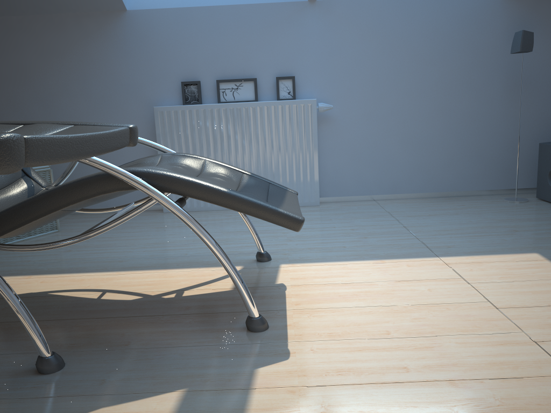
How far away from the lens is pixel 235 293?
192 cm

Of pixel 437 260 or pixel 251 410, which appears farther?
pixel 437 260

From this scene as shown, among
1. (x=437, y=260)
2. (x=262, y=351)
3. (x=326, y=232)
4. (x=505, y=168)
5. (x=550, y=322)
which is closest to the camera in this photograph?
(x=262, y=351)

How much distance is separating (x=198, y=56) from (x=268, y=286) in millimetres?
2207

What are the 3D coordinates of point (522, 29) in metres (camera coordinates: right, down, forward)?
(1.82, -1.30, 3.51)

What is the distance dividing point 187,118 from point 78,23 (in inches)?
41.8

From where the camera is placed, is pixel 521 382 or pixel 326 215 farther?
pixel 326 215

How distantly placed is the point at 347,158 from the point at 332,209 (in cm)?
47

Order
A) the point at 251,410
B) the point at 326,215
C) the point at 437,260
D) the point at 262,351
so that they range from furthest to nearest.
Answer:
the point at 326,215 → the point at 437,260 → the point at 262,351 → the point at 251,410

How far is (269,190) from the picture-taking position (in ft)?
6.70

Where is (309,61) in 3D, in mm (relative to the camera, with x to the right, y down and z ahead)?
(255, -1086, 3559)

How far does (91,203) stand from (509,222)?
2.35 meters

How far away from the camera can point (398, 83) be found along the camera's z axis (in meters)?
3.59

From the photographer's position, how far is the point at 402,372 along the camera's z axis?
50.5 inches

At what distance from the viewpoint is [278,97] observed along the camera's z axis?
11.7ft

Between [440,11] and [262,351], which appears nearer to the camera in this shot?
[262,351]

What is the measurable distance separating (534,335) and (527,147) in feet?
8.66

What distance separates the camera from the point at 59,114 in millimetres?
3642

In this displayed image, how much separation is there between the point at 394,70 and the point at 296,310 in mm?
2449

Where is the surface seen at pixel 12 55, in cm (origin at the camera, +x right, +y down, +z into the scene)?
(-196, -113, 356)

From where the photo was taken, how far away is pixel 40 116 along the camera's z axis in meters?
3.64

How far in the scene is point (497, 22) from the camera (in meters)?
3.50

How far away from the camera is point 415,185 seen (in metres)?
3.73
